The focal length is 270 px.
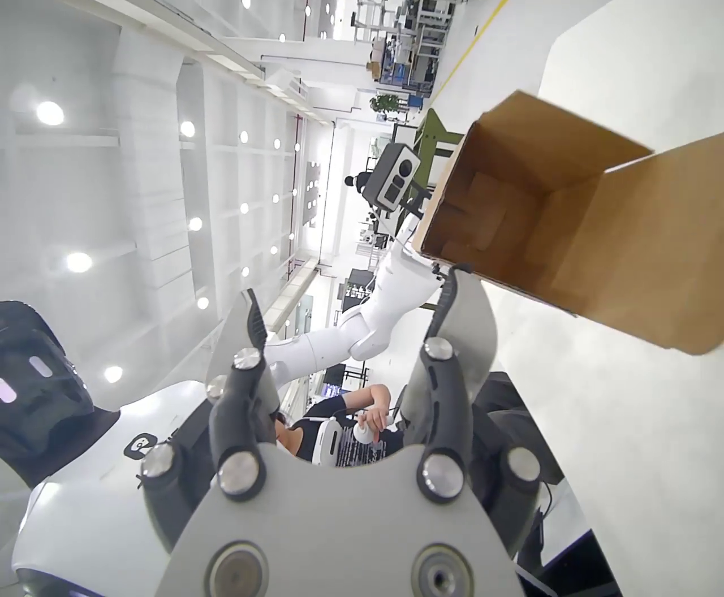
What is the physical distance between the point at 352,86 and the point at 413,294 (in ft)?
16.724

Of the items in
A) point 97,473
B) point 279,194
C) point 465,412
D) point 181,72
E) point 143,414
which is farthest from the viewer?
point 279,194

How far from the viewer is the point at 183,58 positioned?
3.875 metres

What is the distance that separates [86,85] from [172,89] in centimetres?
108.3

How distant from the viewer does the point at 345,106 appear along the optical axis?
5.661 m

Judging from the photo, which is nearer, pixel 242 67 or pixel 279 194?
pixel 242 67

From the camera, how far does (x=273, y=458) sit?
61 millimetres

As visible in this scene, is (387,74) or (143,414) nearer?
(143,414)

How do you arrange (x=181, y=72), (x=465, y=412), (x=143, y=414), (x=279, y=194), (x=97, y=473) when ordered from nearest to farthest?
1. (x=465, y=412)
2. (x=97, y=473)
3. (x=143, y=414)
4. (x=181, y=72)
5. (x=279, y=194)

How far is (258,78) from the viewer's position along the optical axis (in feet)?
14.307

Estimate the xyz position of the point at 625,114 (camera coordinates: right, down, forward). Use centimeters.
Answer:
(33.1, -20.1, 29.1)

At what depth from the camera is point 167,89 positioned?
3746 mm

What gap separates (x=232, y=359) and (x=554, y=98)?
61.6 centimetres

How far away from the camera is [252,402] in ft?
0.242

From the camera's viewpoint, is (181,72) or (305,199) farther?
(305,199)

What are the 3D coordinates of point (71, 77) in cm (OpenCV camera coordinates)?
(-339.9, -244.5, 287.0)

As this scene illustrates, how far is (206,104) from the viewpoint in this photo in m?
4.158

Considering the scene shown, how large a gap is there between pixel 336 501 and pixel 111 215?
4977mm

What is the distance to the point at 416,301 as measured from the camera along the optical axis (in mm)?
464

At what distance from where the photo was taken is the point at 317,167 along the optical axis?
6.423 meters

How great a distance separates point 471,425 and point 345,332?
1.603 feet

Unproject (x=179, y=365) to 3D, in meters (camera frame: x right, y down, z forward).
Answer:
(-3.030, 1.468, 4.563)

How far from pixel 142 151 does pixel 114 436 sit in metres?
4.673
